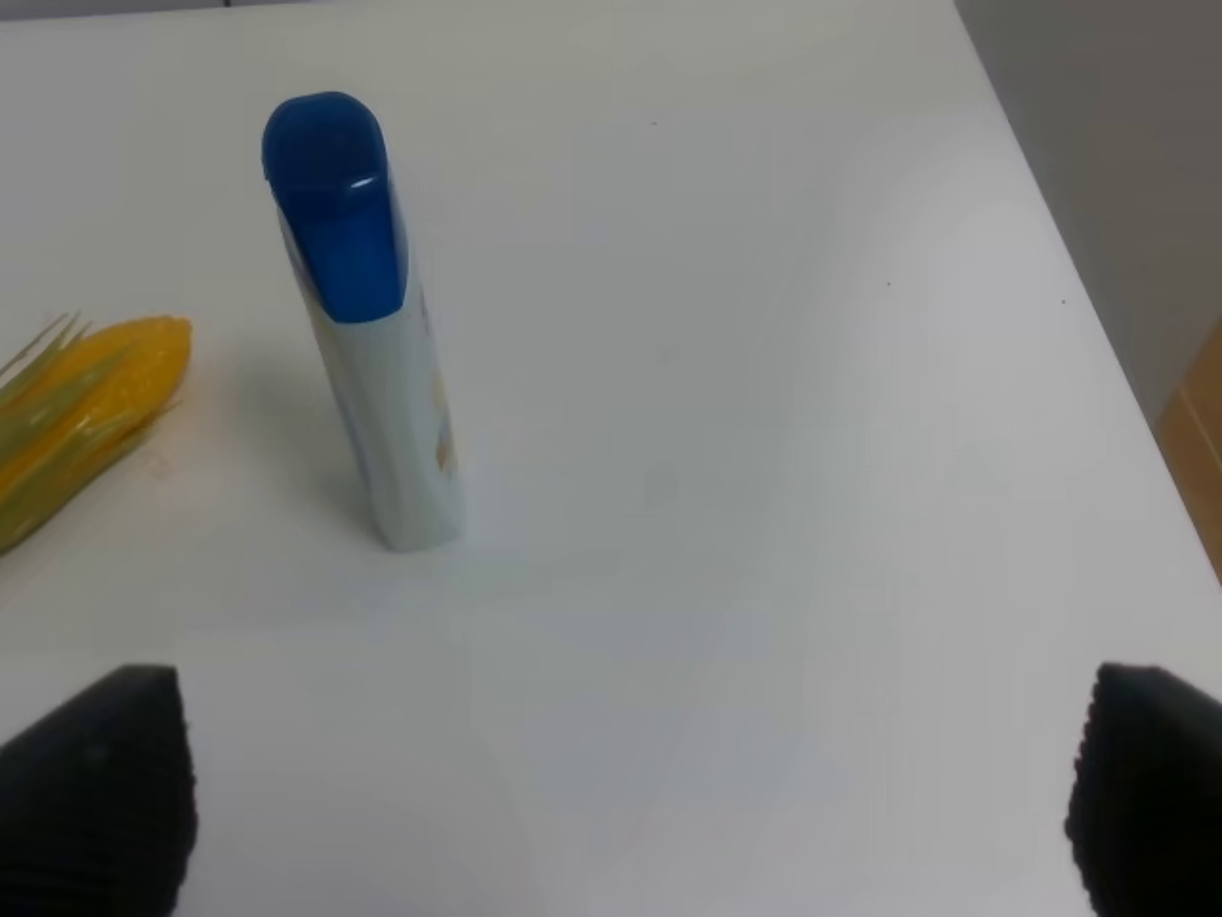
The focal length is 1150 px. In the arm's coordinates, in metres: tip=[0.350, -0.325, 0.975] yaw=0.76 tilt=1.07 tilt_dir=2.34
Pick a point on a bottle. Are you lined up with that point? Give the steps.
Bottle: pixel (365, 323)
Going straight down, the gripper lands: below the picture
Error right in the picture ≈ -0.073 m
Error up in the picture ≈ 0.183 m
Picture right, in the arm's axes = (cos(yaw), sin(yaw)) = (cos(0.76), sin(0.76)) = (0.725, 0.689)
Picture up, in the arm's axes = (-sin(yaw), cos(yaw)) = (-0.689, 0.725)
Move = error right × picture right + error up × picture up = -0.073 × (0.725, 0.689) + 0.183 × (-0.689, 0.725) = (-0.179, 0.082) m
Target = tip + move = (0.350, -0.325) + (-0.179, 0.082) = (0.171, -0.243) m
Length of the move = √((-0.179)² + 0.082²) = 0.197 m
Lined up (within 0.02 m)? 0.197 ≥ 0.02, so no
